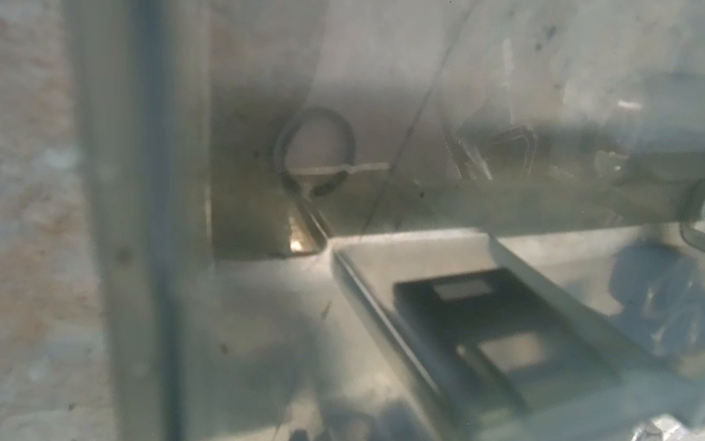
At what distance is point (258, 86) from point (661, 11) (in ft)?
0.28

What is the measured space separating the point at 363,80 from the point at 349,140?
10mm

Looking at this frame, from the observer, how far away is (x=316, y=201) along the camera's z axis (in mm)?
78

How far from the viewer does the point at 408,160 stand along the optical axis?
0.08 metres

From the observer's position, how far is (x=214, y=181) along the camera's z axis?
0.07 metres

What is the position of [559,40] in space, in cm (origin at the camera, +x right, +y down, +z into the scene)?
(4.1, -3.3, 8.3)

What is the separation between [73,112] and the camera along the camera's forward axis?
0.06 m

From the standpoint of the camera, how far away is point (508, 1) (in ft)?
0.24

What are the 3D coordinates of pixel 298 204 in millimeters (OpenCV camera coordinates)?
(-10, -3, 77)

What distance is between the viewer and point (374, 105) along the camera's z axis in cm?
7.4

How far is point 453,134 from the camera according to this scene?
0.08 metres

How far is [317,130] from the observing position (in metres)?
0.07

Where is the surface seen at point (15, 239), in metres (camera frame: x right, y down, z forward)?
(-0.053, 0.003, 0.063)

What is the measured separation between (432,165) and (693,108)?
0.07 metres

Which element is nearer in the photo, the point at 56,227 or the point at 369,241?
the point at 56,227

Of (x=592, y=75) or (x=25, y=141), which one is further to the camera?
(x=592, y=75)

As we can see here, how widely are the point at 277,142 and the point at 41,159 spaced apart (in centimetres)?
3.6

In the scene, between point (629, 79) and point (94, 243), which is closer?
point (94, 243)

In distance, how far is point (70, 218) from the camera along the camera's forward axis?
0.07 meters

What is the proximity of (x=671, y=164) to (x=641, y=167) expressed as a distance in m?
0.01
